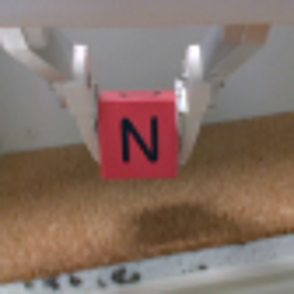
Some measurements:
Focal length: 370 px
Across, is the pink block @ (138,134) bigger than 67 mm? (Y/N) N
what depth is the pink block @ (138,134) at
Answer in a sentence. The estimated depth of the pink block @ (138,134) from the camera is 6.6 in.
